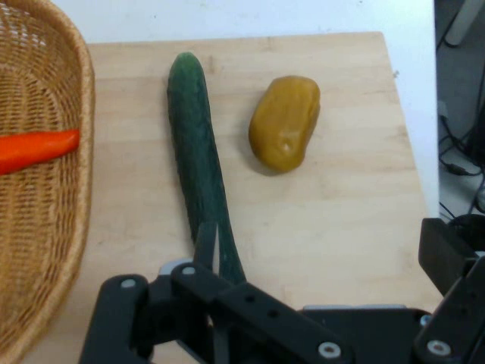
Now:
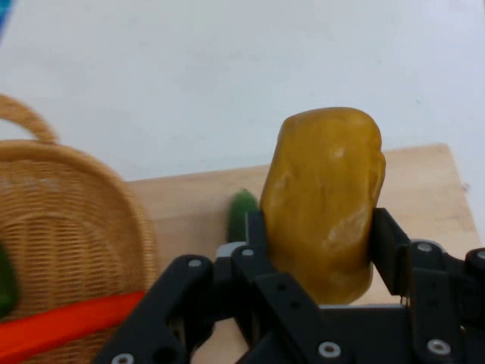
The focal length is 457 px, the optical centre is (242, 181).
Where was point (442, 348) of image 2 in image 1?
on the gripper
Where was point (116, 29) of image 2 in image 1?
out of view
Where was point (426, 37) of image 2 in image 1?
out of view
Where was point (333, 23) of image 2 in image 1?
out of view
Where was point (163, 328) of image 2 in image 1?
on the gripper
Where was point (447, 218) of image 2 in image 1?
[375, 93]
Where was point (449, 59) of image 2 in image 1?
out of view
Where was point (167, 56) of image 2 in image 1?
out of view
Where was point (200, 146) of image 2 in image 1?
[150, 23]
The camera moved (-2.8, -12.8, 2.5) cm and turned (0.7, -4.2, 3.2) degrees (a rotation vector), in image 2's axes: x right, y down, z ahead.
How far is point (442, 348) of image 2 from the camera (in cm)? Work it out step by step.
In image 1: it moves with the camera, so can't triangulate
Depth ≈ 9.4 cm
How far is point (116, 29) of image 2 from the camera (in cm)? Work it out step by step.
In image 1: out of view, so can't triangulate
Depth ≈ 56.9 cm
